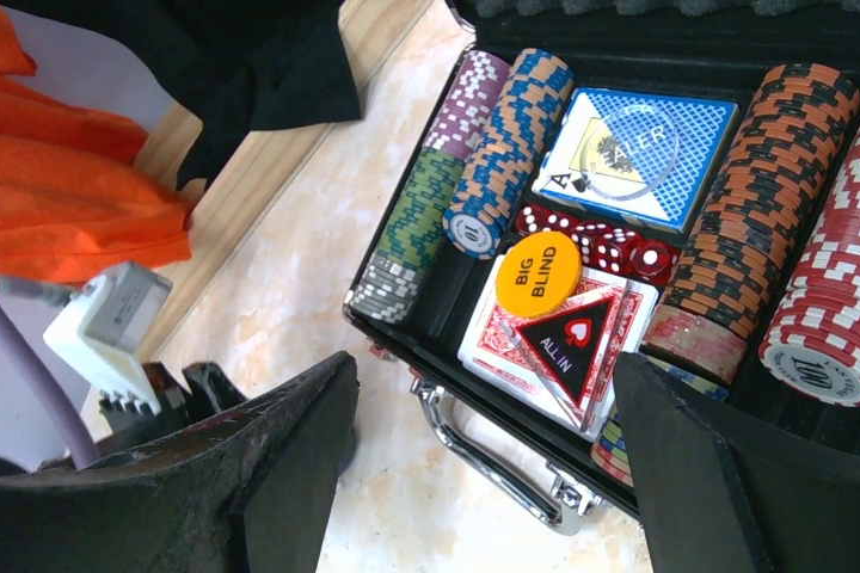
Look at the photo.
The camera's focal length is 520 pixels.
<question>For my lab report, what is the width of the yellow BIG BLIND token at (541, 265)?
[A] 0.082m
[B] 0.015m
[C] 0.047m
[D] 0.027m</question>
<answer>[C]</answer>
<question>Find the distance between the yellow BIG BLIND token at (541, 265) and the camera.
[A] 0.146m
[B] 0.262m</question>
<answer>[B]</answer>
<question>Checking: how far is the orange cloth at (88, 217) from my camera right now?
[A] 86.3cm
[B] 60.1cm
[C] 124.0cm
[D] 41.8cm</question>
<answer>[D]</answer>
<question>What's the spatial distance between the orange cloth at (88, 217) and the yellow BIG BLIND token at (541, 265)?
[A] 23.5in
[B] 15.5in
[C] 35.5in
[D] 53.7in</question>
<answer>[B]</answer>
